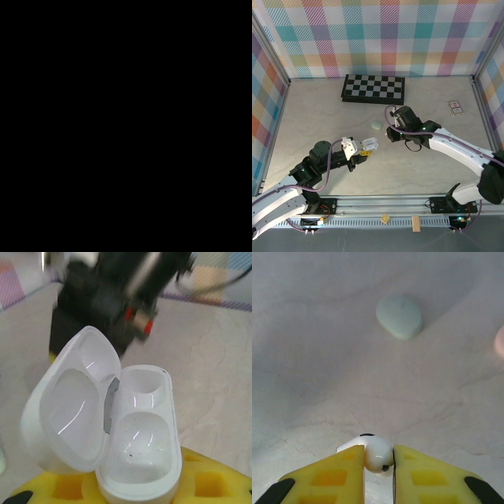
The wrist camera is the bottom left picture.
In terms of depth, which comes first from the camera: pixel (220, 320) or pixel (74, 362)? Answer: pixel (74, 362)
Looking at this photo, what's the depth of the white charging case at (137, 438)? [inches] Answer: 2.7
What's the as-the-crow-flies distance from pixel (121, 476) to the white charging case at (137, 438)? [inches] Answer: 0.5
Let me know the depth of pixel (121, 476). [inches] Answer: 2.3
Depth to pixel (112, 438), please. [inches] Answer: 2.7
Which object, pixel (240, 329) or pixel (197, 492), has more distance to the camera? Answer: pixel (240, 329)
Distance of pixel (58, 482) from the lens? [inches] Answer: 2.6
